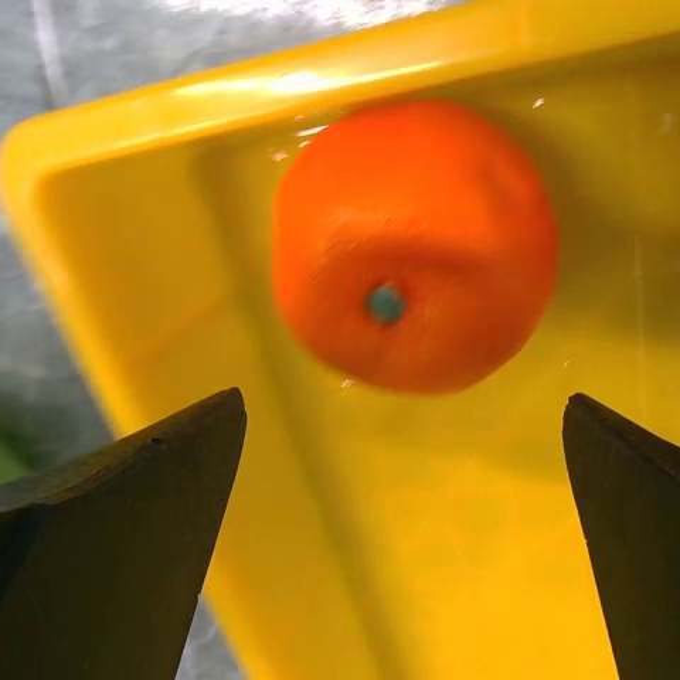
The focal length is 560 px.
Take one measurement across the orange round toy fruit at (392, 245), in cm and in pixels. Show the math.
Actual span ≈ 6.7 cm
Edges: (274, 243), (557, 250)
Span in pixels = √((557 - 274)² + (250 - 243)²) = 283 px
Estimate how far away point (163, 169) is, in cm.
16.1
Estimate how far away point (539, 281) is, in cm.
12.7
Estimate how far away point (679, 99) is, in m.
0.143
